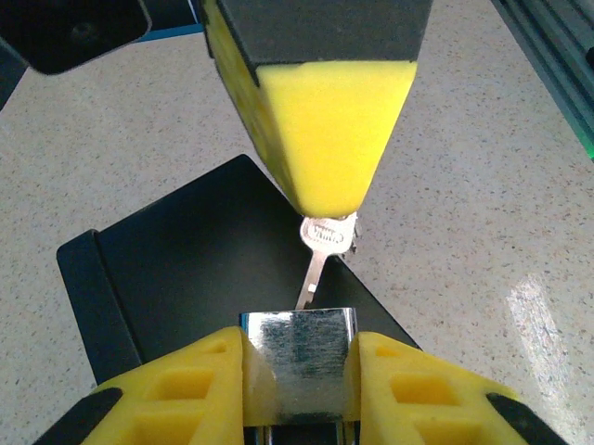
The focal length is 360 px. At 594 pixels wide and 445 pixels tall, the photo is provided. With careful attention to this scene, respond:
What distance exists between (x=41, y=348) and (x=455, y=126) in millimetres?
446

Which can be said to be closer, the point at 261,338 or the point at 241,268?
the point at 261,338

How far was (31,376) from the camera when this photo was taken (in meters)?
0.297

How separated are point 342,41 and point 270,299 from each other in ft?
0.272

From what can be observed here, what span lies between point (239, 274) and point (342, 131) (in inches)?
2.73

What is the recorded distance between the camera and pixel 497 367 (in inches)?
9.93

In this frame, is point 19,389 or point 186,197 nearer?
point 186,197

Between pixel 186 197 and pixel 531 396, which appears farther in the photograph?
pixel 531 396

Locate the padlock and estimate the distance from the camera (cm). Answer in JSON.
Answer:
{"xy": [299, 357], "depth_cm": 8.4}

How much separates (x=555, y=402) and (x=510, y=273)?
0.093 metres

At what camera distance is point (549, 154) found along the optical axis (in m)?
0.340

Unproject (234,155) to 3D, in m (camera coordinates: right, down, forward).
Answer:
(-0.069, -0.074, 0.401)

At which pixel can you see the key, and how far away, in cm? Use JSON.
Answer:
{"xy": [321, 243], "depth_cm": 9.5}

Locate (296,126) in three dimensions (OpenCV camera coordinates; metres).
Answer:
(0.000, -0.021, 0.079)

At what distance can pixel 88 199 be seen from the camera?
39.6 centimetres

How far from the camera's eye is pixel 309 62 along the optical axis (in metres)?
0.075

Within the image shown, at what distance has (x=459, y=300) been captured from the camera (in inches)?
11.05

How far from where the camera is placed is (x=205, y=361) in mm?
74

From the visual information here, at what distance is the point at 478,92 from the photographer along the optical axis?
399mm
